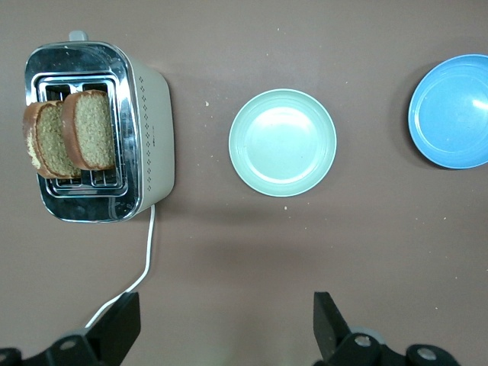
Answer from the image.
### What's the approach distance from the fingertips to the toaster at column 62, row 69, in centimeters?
The toaster at column 62, row 69: 24.4 centimeters.

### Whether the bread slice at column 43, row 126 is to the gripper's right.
nope

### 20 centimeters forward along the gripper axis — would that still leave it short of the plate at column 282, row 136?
yep

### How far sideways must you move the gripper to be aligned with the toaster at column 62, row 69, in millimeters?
236 millimeters left or so.

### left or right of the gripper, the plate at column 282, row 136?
Right, judging by the image.

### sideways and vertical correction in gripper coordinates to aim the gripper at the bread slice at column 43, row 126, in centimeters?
Shift 24.9 centimeters left and 12.0 centimeters up.

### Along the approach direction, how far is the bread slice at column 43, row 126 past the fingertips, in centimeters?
21.9 centimeters more.

